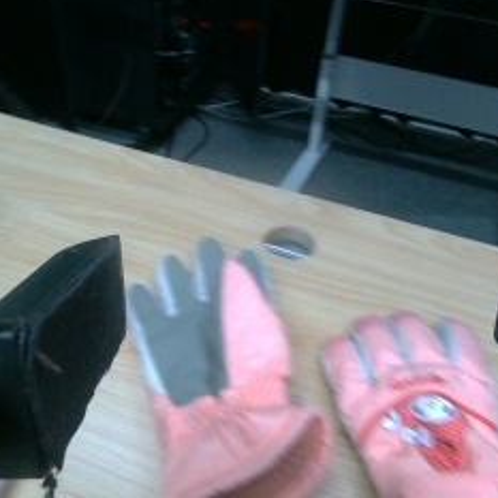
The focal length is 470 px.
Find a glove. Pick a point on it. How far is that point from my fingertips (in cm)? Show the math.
Where the fingertips would meet: pixel (301, 268), depth: about 11.2 cm
Glove: pixel (405, 370), depth: about 29.1 cm
Forward = object depth - fingertip depth = 29.1 - 11.2 = 17.9 cm
Right of the fingertips: about 8.0 cm
Down from the fingertips: about 7.5 cm
Straight-line distance = sqrt(forward^2 + right^2 + down^2) = sqrt(17.9^2 + 8.0^2 + 7.5^2) = 21.0 cm
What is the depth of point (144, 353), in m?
0.30
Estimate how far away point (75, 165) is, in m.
0.52
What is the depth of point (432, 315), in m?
0.39
